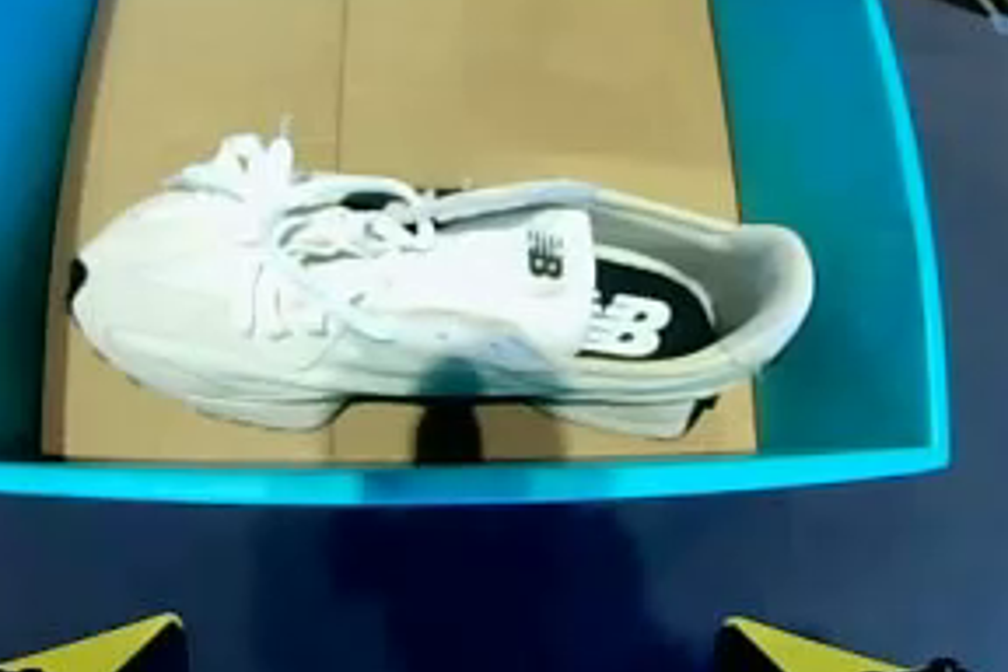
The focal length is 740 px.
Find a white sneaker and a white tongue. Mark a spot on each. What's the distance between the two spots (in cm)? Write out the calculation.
White sneaker: pixel (271, 292), depth ≈ 25.0 cm
White tongue: pixel (512, 271), depth ≈ 24.5 cm
Offset across the image ≈ 8.3 cm
Depth offset = 25.0 - 24.5 = 0.5 cm
Straight-line distance = √(offset across the image² + depth offset²) = √(8.3² + 0.5²) = 8.3 cm
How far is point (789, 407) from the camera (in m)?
0.326
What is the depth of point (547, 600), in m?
0.336
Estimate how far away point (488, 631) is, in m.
0.331
